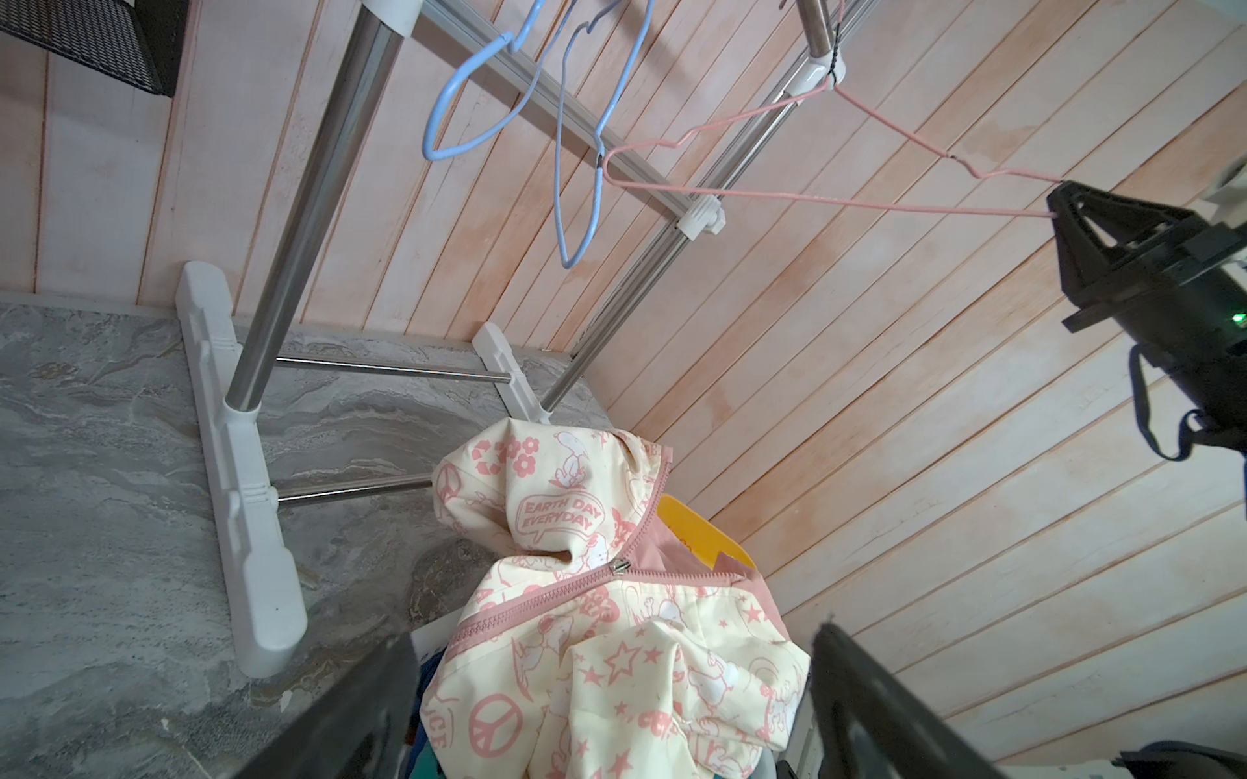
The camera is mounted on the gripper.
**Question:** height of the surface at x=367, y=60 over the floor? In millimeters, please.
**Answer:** 339 millimetres

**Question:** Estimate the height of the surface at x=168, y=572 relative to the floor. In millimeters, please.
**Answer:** 0 millimetres

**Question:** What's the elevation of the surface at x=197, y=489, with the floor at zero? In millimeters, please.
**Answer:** 0 millimetres

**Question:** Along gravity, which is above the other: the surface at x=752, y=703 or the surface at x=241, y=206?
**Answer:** the surface at x=752, y=703

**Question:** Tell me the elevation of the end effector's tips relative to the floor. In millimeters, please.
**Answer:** 336 millimetres

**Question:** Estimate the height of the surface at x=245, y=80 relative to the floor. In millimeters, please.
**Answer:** 223 millimetres

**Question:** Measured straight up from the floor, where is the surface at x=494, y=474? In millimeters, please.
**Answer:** 160 millimetres

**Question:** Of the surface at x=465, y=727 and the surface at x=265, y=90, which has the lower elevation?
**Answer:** the surface at x=465, y=727

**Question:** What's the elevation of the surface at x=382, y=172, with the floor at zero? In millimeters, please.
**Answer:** 191 millimetres

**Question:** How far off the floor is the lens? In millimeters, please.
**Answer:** 411 millimetres

